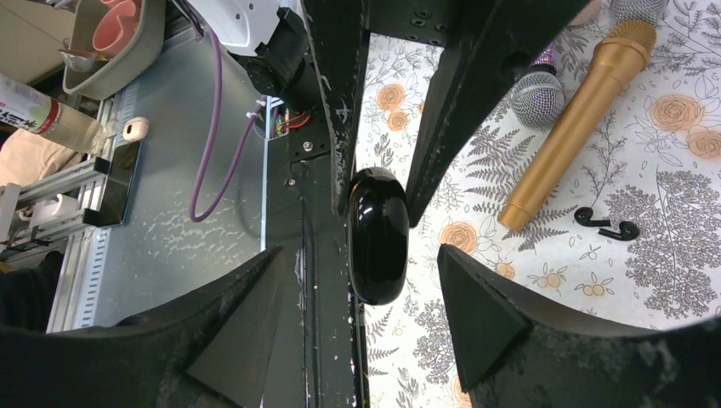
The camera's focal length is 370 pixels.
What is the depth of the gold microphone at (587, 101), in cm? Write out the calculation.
Real size ~ 23.2 cm
Endpoints: (499, 220), (646, 22)
Apparent size = sqrt((646 - 499)**2 + (220 - 22)**2) = 247 px
Depth = focal length * real size / apparent size = 370 * 23.2 / 247 = 34.8 cm
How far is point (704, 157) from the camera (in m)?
0.33
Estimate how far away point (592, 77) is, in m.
0.36
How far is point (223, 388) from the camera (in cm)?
8.4
